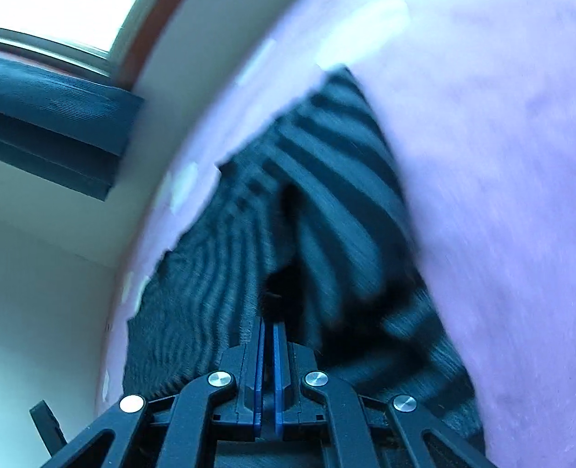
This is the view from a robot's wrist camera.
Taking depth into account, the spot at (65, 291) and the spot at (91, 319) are 7.4 inches apart.
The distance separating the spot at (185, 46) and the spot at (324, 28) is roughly 17.7 inches.
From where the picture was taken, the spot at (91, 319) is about 38.3 inches away.
